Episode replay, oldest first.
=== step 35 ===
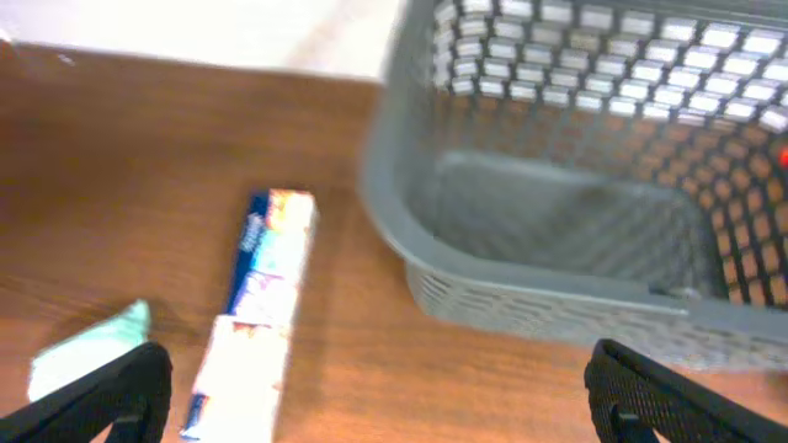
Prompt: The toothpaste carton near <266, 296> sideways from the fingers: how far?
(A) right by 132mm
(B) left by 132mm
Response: B

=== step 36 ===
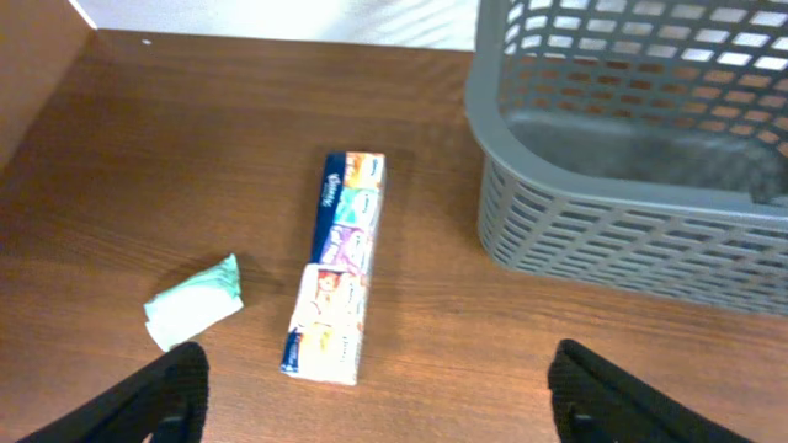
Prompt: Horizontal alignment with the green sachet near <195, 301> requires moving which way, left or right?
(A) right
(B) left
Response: B

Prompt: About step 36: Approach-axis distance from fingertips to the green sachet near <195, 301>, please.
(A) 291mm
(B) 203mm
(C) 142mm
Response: A

